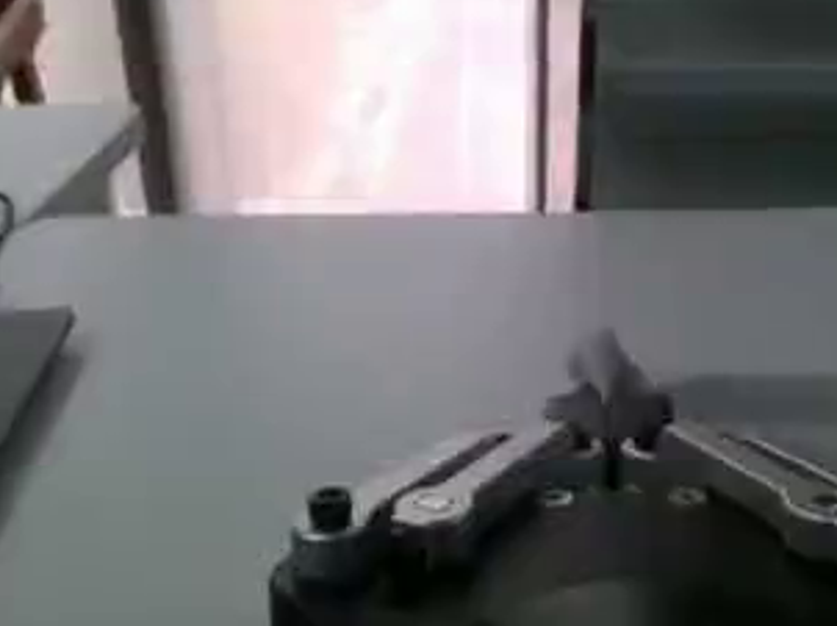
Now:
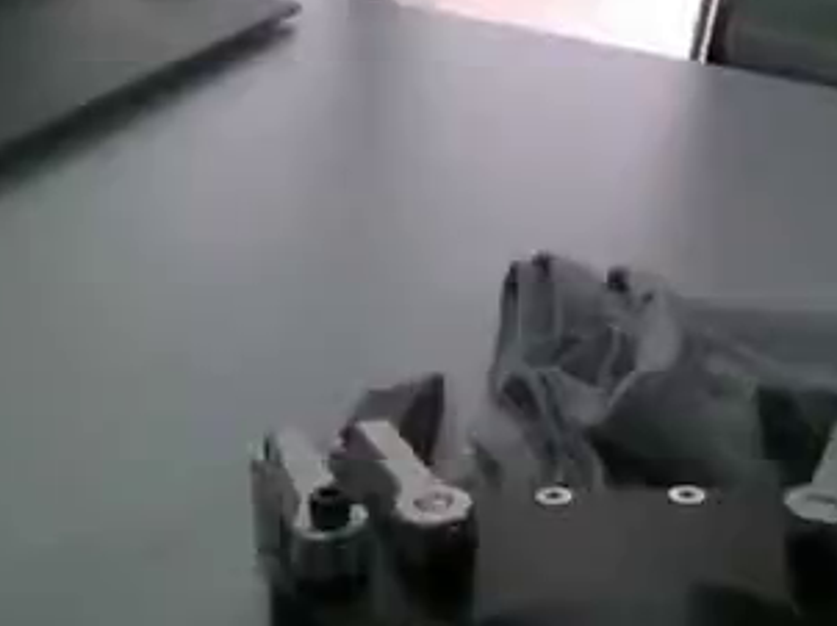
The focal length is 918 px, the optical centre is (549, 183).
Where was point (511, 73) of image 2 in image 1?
[421, 355]
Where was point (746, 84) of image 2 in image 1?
[713, 251]
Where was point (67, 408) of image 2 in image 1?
out of view
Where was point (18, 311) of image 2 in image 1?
out of view
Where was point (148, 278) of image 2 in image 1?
out of view
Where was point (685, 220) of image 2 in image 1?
out of view
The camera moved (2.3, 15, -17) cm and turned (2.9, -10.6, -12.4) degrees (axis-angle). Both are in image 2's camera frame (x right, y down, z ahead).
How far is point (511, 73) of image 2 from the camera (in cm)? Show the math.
Match in image 1: (421, 355)
Lens distortion: small
Corrected for the turn = (421, 355) rotated by (-2.9, 10.6, 12.4) degrees = (551, 388)
Disparity in y = 388 − 73 = 315 px
Pixels from centre = 388 − 183 = 205 px
Depth = (focal length × move down − pixels from centre × move ahead) / disparity = (918 × 15 − 205 × (-17)) / 315 = (13770 − (-3485)) / 315 = 17255 / 315 = 54.8 cm
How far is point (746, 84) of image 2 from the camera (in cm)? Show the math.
Match in image 1: (713, 251)
Lens distortion: small
Corrected for the turn = (713, 251) rotated by (-2.9, 10.6, 12.4) degrees = (871, 357)
Disparity in y = 357 − 84 = 273 px
Pixels from centre = 357 − 183 = 174 px
Depth = (focal length × move down − pixels from centre × move ahead) / disparity = (918 × 15 − 174 × (-17)) / 273 = (13770 − (-2958)) / 273 = 16728 / 273 = 61.3 cm
